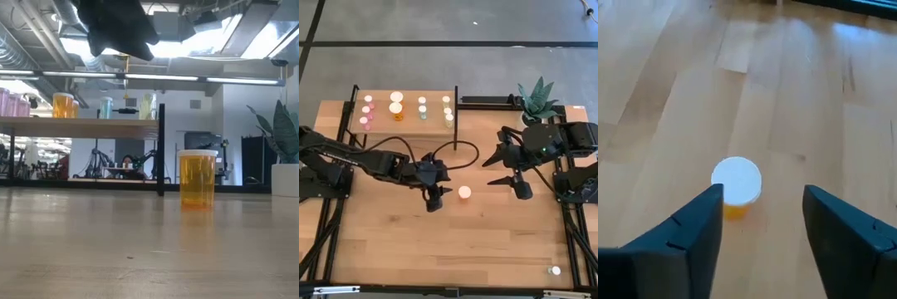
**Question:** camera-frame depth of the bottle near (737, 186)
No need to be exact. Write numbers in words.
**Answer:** twenty-four centimetres

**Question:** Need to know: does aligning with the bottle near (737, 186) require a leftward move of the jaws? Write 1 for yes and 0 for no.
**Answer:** 1

